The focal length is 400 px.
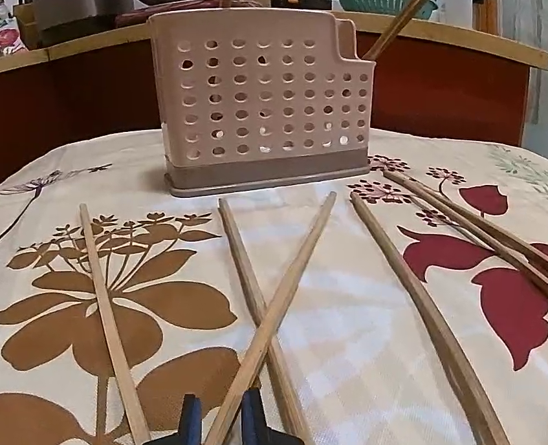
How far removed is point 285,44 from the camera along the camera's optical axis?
285 millimetres

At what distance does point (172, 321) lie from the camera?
17.3cm

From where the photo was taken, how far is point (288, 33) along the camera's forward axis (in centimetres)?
27.9

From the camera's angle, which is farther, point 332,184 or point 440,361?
point 332,184

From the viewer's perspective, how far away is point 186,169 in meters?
0.30

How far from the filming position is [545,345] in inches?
6.36

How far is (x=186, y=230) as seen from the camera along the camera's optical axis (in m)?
0.26

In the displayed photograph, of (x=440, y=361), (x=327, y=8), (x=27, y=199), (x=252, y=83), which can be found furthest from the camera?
(x=327, y=8)

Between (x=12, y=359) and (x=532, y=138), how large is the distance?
176.9 cm

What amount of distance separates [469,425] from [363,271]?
106mm

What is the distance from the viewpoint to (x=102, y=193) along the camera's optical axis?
0.32 metres

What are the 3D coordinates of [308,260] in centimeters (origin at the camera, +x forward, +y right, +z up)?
(22.2, 1.9, -2.1)

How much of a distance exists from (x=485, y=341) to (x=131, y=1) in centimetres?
122.8

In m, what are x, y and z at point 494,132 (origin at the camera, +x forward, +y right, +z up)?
(0.711, 0.450, 0.203)

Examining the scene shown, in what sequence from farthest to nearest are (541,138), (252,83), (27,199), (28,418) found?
(541,138) → (27,199) → (252,83) → (28,418)

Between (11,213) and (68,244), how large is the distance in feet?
0.36

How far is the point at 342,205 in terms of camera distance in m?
0.29

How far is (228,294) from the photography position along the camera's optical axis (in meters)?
0.19

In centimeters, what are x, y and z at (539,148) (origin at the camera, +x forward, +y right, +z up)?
(138.0, 111.4, 37.1)

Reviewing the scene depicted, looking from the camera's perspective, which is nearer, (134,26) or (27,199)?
(27,199)

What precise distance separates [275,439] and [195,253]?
152mm

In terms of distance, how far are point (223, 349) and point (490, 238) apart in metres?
0.20
